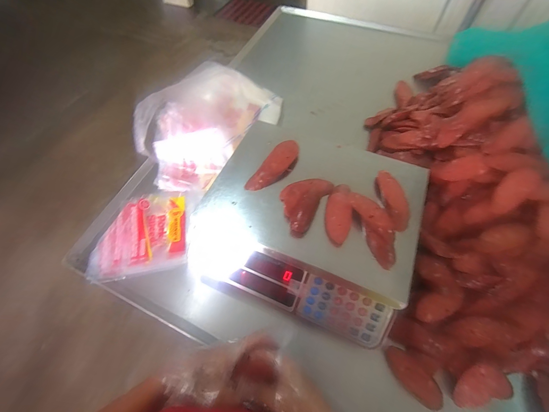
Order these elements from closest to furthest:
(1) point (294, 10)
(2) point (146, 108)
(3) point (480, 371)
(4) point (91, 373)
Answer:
1. (3) point (480, 371)
2. (2) point (146, 108)
3. (1) point (294, 10)
4. (4) point (91, 373)

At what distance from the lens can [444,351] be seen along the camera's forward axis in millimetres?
375

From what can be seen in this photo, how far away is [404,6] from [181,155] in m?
2.10

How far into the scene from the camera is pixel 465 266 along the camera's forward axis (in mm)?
399

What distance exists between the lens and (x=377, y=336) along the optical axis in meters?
0.37

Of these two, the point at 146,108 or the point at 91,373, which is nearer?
the point at 146,108

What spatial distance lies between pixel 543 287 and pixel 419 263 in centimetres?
16.2

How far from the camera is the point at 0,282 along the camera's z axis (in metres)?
1.37

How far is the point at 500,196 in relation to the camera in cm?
38.7

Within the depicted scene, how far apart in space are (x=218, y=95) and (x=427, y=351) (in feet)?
2.21

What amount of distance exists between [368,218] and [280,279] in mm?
170

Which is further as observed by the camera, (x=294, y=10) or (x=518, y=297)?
(x=294, y=10)

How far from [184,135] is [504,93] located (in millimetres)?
636

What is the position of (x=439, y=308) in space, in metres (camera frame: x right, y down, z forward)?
(0.266, 0.165, 0.392)

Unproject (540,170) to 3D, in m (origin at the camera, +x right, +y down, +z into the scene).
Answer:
(0.420, -0.055, 0.385)

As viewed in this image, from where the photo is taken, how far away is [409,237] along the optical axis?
377mm

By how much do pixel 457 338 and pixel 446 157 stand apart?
30.4 cm

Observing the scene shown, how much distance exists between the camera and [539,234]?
0.38 m

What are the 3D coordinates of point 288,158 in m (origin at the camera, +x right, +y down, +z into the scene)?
(0.025, -0.086, 0.441)

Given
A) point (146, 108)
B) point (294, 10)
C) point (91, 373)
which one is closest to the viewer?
point (146, 108)

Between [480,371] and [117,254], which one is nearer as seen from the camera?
[480,371]

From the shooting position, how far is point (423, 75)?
0.71 meters

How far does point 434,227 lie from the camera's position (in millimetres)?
441
